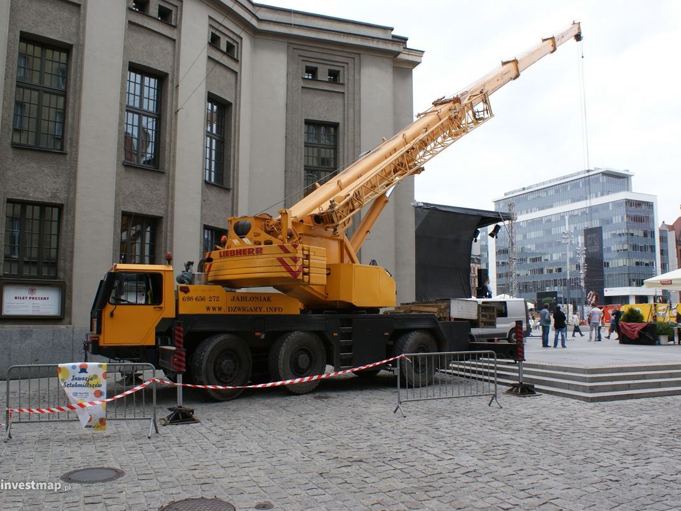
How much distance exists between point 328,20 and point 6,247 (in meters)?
14.6

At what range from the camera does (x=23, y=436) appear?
7694mm

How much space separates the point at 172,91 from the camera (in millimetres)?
17706

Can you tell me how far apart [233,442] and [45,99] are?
12251mm

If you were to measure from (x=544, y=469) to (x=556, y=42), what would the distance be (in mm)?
16560

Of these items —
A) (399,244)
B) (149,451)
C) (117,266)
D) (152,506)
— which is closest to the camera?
(152,506)

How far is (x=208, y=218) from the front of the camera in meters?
18.7

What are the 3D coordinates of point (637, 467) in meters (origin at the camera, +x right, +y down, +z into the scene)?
(3.34, 2.38, 6.32)

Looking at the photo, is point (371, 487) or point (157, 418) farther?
point (157, 418)

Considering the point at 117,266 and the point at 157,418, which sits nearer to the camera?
the point at 157,418

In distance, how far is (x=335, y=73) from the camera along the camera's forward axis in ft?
74.7

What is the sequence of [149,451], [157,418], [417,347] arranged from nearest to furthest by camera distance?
[149,451] < [157,418] < [417,347]

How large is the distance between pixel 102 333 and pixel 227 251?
2.83 m

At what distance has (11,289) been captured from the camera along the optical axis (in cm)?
1413

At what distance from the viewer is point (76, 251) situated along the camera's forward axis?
1511 cm

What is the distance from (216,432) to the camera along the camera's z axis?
8056mm

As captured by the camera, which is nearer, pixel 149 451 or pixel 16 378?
pixel 149 451

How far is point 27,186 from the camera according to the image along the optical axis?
47.9 feet

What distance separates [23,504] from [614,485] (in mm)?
5645

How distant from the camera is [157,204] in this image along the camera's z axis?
676 inches

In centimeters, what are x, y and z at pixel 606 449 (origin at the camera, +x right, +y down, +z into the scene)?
(337, 246, 713)

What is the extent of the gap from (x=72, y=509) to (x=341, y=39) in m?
20.5

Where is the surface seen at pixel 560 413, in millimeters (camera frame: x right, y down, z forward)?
(3726, 2673, 9529)
